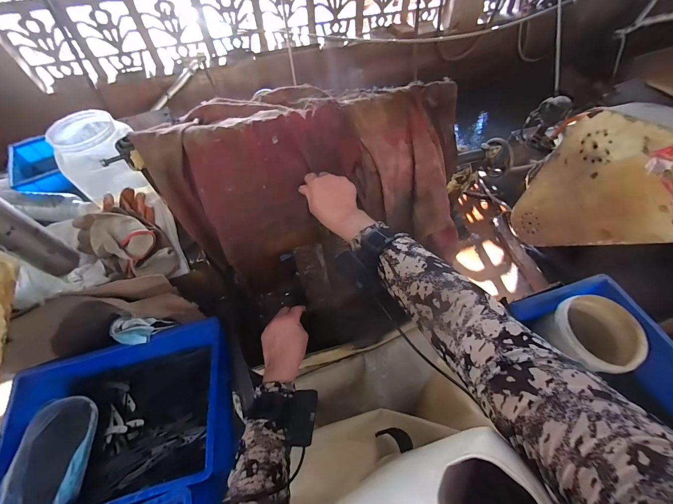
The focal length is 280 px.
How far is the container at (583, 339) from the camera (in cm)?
64.1
